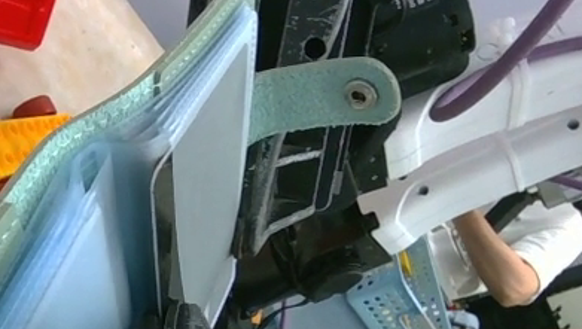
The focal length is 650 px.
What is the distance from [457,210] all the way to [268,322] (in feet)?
0.680

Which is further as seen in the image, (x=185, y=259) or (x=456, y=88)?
(x=456, y=88)

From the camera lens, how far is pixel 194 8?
25.8cm

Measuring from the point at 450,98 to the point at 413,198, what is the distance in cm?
11.4

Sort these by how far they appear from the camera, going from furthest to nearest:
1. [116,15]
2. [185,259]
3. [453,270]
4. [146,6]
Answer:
[453,270] → [146,6] → [116,15] → [185,259]

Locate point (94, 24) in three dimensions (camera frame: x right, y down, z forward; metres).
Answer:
(-0.181, -0.129, 0.584)

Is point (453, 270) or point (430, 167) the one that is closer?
point (430, 167)

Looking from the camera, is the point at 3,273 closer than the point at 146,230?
Yes

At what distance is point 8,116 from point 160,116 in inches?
12.62

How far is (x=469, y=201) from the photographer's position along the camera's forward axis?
48.6 cm

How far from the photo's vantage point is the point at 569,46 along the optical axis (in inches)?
15.36

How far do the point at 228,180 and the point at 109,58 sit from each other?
448 mm

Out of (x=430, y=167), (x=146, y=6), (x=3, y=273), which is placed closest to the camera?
(x=3, y=273)

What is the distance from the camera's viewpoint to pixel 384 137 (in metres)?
0.385

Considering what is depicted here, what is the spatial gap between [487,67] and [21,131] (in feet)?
0.869

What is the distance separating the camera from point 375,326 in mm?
931

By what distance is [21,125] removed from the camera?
0.357 meters

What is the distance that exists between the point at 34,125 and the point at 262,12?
192 mm

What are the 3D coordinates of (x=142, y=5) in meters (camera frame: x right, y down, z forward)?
(-0.175, -0.185, 0.750)

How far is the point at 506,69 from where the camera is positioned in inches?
14.87

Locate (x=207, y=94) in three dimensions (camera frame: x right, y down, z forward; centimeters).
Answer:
(-1.8, -1.5, 14.0)

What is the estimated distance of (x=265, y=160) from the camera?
0.203m

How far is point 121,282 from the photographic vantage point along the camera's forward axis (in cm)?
11.6
